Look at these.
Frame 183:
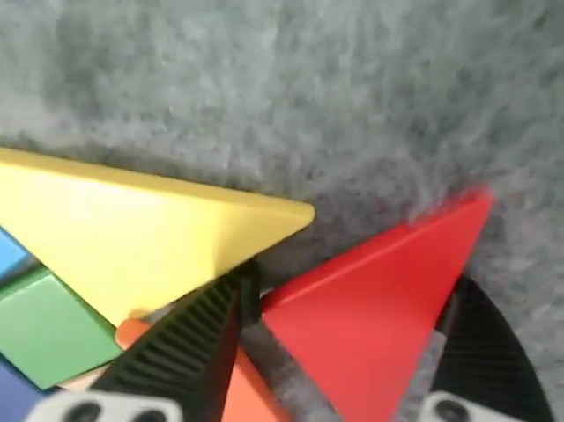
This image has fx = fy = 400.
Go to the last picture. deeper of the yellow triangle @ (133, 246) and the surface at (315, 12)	yellow triangle @ (133, 246)
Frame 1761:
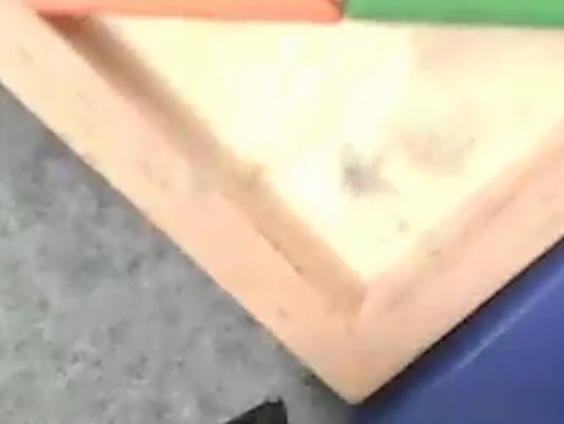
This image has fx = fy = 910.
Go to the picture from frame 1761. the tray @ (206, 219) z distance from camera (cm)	11.6
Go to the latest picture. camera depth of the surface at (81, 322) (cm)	13.1
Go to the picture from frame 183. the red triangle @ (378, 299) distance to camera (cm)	10.7
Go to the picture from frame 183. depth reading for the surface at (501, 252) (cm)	10.6
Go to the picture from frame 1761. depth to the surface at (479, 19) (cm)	10.4
